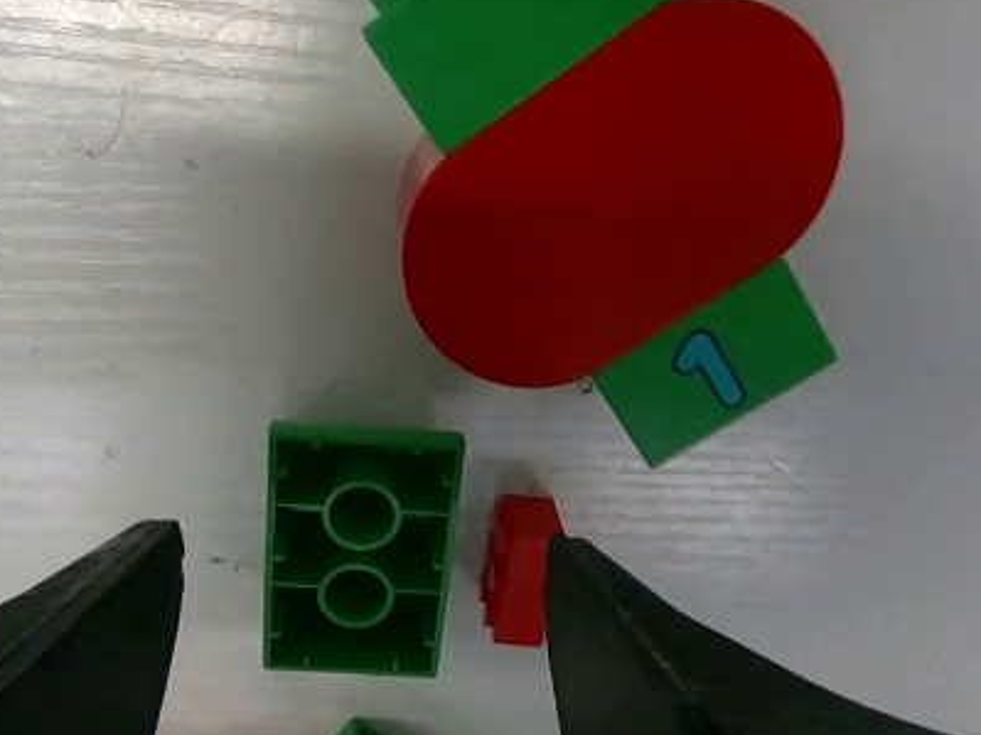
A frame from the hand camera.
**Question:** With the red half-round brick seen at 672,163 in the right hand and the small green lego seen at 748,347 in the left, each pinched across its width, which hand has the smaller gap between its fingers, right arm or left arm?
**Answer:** left arm

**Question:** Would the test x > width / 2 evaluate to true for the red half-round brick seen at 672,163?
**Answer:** yes

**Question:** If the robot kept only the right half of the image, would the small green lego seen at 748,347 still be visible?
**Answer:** yes

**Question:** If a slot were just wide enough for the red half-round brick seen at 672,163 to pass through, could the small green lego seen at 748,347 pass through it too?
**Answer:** yes

